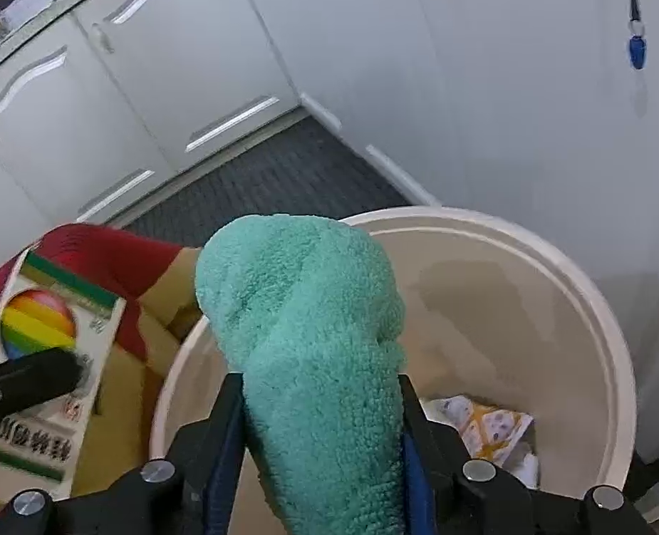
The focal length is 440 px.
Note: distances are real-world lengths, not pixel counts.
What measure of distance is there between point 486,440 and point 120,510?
13.84 inches

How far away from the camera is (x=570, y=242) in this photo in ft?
1.34

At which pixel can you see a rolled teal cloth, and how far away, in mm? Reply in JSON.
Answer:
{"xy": [305, 328], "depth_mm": 100}

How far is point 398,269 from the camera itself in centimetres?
31.5

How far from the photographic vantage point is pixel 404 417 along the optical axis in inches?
3.78

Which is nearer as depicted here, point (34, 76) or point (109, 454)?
point (109, 454)

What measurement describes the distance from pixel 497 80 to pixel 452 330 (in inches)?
9.62

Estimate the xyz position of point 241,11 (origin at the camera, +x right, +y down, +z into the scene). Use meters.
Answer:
(-0.249, -0.756, 1.121)

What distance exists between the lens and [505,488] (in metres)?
0.07

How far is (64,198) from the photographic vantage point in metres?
1.25

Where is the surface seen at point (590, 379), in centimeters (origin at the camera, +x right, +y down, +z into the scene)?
(14.3, 5.9, 20.3)

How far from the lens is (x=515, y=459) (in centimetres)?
33.0

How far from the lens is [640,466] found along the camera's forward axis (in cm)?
42.3

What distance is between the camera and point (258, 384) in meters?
0.10

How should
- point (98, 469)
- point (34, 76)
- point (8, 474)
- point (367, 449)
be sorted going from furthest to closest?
point (34, 76)
point (98, 469)
point (8, 474)
point (367, 449)

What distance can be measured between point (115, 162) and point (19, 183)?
13.42 inches

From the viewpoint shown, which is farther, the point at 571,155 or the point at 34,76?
the point at 34,76
